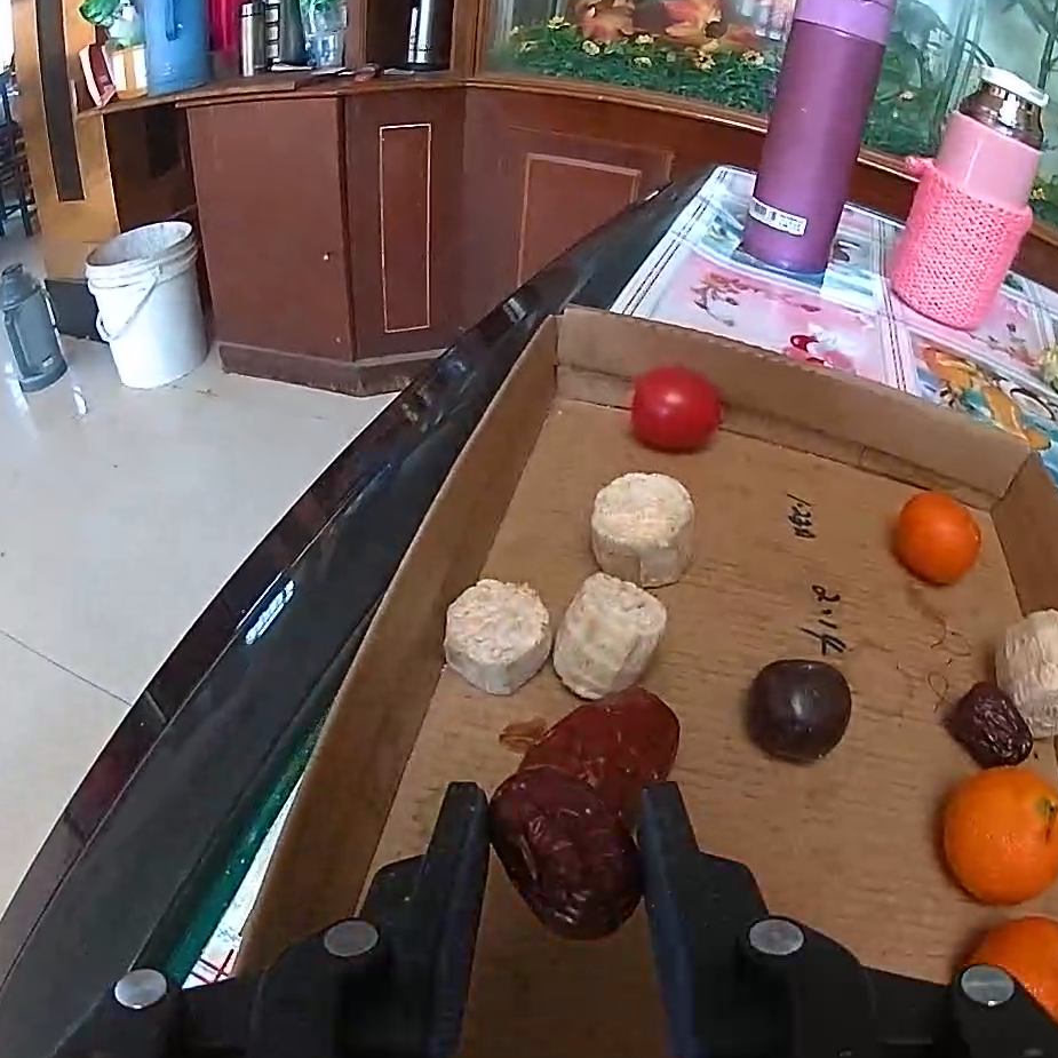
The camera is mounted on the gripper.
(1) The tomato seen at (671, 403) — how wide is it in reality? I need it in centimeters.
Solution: 3.3 centimeters.
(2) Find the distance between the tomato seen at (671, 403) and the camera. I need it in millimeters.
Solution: 237 millimeters.
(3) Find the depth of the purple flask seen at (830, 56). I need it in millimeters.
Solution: 300 millimeters.
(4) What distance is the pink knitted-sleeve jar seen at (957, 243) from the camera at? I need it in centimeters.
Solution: 35.2 centimeters.
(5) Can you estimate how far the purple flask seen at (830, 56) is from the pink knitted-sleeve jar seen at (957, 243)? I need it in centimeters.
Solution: 14.4 centimeters.
